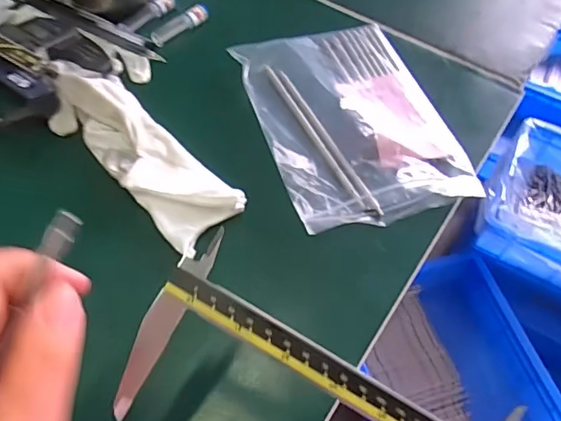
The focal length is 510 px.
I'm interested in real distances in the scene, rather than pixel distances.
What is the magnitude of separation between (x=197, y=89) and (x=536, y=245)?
0.654 m

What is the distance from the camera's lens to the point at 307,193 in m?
0.357

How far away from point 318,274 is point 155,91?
0.698 feet

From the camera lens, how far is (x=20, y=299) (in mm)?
173

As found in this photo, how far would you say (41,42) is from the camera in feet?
1.360

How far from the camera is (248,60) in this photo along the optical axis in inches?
16.72

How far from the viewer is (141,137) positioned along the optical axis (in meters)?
0.384

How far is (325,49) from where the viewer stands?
1.456ft

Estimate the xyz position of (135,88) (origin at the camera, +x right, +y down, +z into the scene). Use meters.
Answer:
(-0.123, -0.103, 0.430)

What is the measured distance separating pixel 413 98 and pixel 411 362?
595mm

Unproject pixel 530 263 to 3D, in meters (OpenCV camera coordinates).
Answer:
(0.421, 0.089, 0.843)

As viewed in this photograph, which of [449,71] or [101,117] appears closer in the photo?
[101,117]

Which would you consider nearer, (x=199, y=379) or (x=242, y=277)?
(x=199, y=379)

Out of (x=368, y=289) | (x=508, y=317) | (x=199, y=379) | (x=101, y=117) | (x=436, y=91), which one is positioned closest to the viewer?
(x=199, y=379)

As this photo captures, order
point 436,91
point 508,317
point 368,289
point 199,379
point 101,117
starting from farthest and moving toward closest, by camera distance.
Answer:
point 508,317, point 436,91, point 101,117, point 368,289, point 199,379

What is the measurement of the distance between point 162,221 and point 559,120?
3.903 ft

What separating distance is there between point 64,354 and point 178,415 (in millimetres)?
144

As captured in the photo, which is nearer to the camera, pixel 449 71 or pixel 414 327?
pixel 449 71

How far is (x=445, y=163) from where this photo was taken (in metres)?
0.382

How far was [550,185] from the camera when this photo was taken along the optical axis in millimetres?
967

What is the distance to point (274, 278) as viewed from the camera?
0.349 m

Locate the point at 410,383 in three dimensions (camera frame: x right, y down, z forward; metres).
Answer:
(0.226, 0.301, 0.870)

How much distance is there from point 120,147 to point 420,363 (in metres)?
0.692
